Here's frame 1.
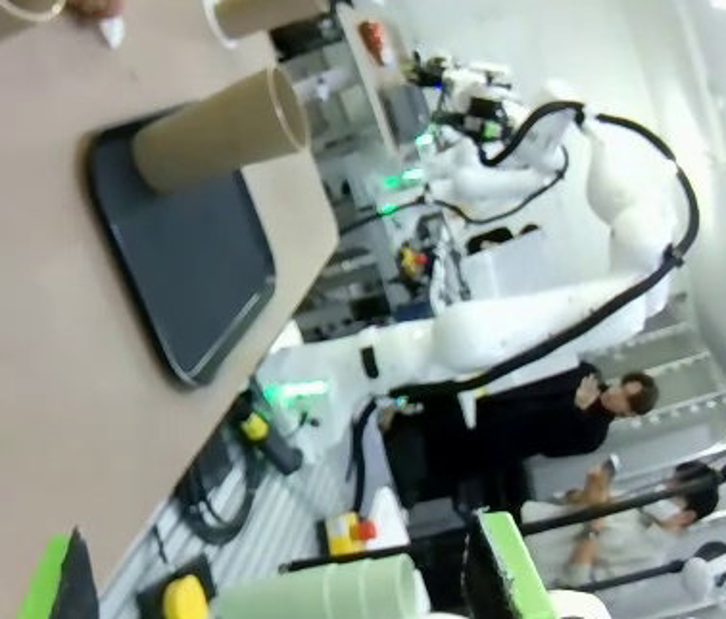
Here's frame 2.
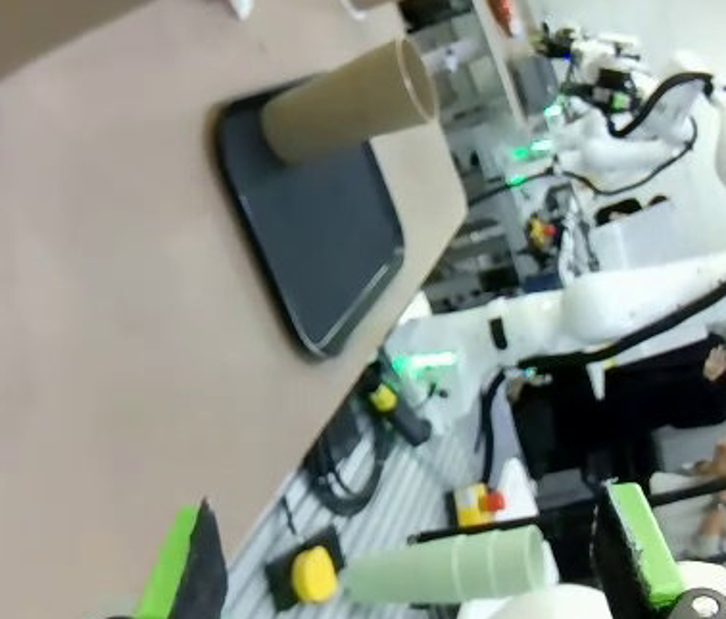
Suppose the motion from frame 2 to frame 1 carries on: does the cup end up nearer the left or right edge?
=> Left
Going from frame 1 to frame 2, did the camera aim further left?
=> Yes
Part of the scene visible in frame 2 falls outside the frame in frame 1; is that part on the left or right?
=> Left
